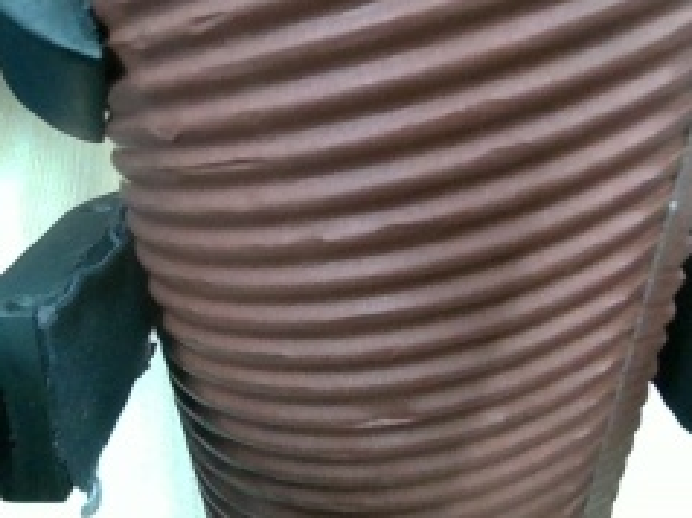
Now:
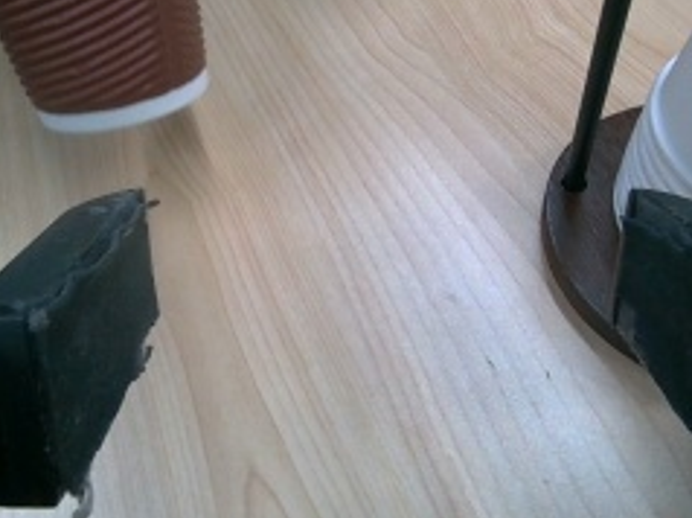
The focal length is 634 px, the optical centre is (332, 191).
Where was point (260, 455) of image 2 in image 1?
out of view
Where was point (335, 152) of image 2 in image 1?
hidden
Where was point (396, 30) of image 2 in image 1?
hidden
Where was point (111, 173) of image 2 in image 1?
hidden
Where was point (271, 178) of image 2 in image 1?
hidden
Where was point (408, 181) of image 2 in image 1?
hidden
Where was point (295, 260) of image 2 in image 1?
hidden
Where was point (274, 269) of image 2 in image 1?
hidden
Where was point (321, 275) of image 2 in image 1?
hidden
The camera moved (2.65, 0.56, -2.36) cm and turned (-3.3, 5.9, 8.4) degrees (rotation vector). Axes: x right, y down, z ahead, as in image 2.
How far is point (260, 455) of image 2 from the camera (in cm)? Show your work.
Match in image 1: out of view, so can't triangulate
Depth ≈ 19.0 cm
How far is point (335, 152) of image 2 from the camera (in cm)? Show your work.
Match in image 1: hidden, so can't triangulate
Depth ≈ 25.5 cm
